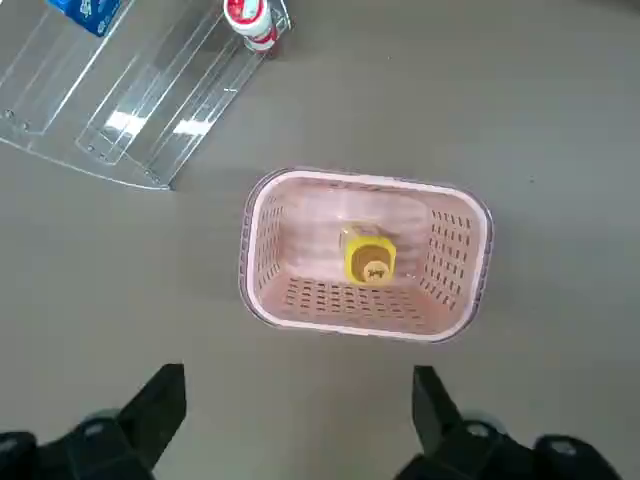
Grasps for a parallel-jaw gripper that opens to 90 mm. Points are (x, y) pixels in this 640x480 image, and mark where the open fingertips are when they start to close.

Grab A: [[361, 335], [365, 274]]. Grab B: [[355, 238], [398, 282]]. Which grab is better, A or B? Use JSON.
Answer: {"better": "B", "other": "finger_hits_object"}

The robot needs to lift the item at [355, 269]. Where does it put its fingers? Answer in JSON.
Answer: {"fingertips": [[338, 266], [401, 278]]}

